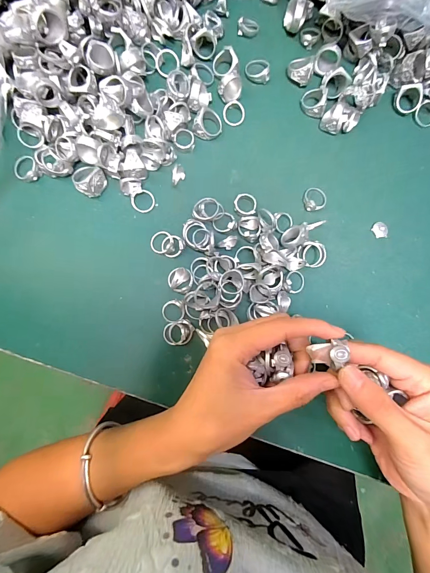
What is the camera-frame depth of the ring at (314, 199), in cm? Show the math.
Opposite edges: (314, 187), (314, 211)
Real size parallel to the image plane ≈ 2.4 cm
Size in the image = 211 - 187 = 24 px
Focal length ≈ 310 px
Depth = focal length * real size / size in the image = 310 * 2.4 / 24 = 31.0 cm
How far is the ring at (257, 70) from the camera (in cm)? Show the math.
Opposite edges: (244, 72), (270, 72)
Real size parallel to the image plane ≈ 2.6 cm
Size in the image = 270 - 244 = 26 px
Depth = focal length * real size / size in the image = 310 * 2.6 / 26 = 31.0 cm
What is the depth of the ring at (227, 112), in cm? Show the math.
Opposite edges: (233, 100), (233, 127)
Real size parallel to the image plane ≈ 2.7 cm
Size in the image = 127 - 100 = 27 px
Depth = focal length * real size / size in the image = 310 * 2.7 / 27 = 31.0 cm
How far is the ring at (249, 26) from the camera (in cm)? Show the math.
Opposite edges: (237, 27), (259, 27)
Real size parallel to the image plane ≈ 2.3 cm
Size in the image = 259 - 237 = 22 px
Depth = focal length * real size / size in the image = 310 * 2.3 / 22 = 32.4 cm
